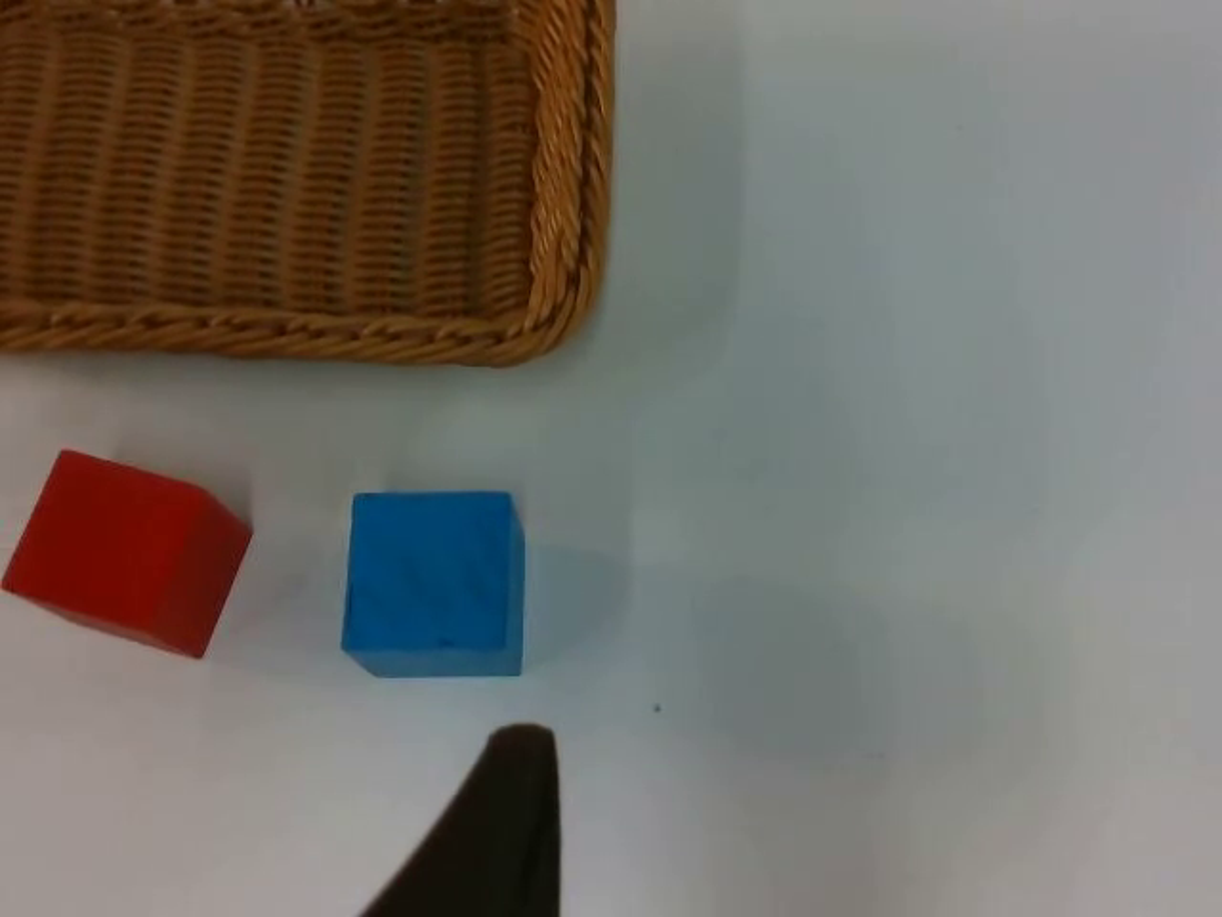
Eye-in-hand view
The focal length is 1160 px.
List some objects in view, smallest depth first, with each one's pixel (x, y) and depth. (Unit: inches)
1. blue cube: [436, 581], 13.7 in
2. red cube: [111, 547], 14.1 in
3. brown wicker basket: [365, 180], 17.4 in

